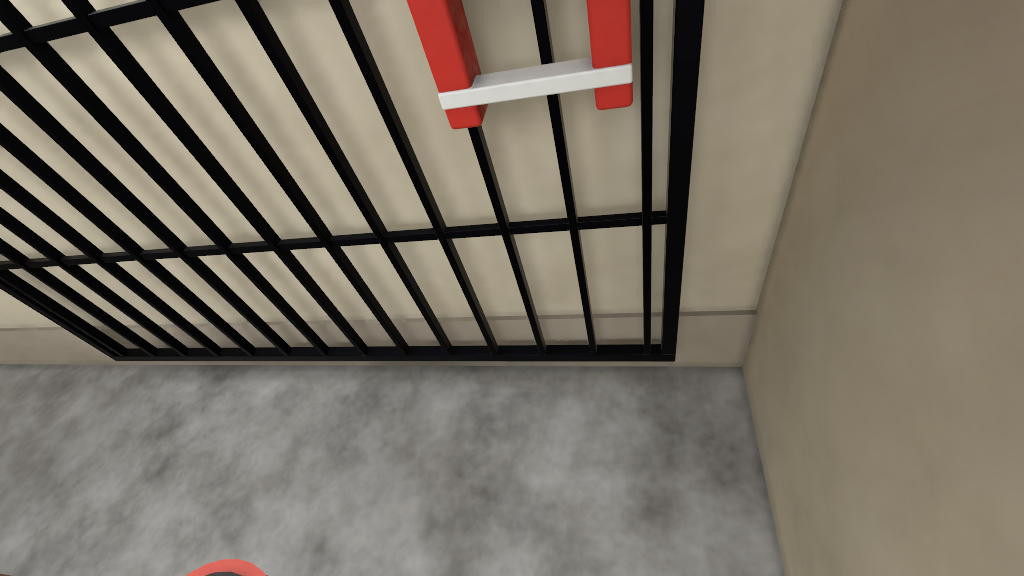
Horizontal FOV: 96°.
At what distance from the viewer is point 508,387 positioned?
2.042 metres

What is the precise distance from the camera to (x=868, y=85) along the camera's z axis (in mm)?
818

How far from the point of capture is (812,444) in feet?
3.765

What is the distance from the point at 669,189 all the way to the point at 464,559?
140.7 centimetres

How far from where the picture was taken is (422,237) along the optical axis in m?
1.406

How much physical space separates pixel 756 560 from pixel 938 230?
1.243 m

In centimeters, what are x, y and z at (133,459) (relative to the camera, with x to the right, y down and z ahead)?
(-181.5, 82.2, 223.2)

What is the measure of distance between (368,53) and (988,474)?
1237mm

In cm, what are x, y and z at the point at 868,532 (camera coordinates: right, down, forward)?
(67.6, 46.3, 88.2)

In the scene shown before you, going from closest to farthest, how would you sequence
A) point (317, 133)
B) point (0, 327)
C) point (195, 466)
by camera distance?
point (317, 133) < point (195, 466) < point (0, 327)

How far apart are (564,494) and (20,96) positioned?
1989 mm

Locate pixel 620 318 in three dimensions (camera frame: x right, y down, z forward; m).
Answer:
(0.404, 0.114, 1.733)

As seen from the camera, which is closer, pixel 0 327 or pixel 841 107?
pixel 841 107

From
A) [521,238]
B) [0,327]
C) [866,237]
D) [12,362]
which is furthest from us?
[12,362]

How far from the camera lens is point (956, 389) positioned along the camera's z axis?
0.624 metres

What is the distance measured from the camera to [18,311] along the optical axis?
7.831 feet

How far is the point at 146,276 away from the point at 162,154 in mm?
806

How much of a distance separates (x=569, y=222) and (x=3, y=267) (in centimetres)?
227.1

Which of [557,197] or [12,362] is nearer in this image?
[557,197]

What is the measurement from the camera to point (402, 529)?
1.748 meters

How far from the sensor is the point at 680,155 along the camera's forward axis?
1.068 meters

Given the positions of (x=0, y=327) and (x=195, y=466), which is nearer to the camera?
(x=195, y=466)

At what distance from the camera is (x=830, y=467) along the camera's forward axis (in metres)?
1.045
